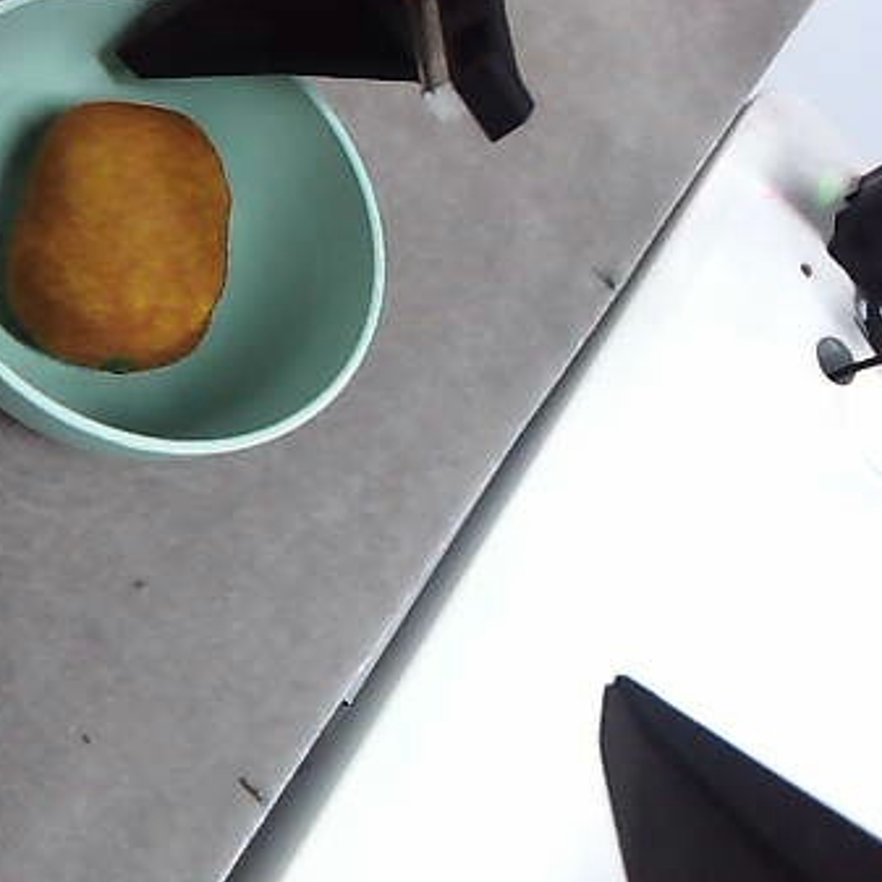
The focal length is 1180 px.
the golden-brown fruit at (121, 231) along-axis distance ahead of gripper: 7 in
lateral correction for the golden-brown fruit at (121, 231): Left
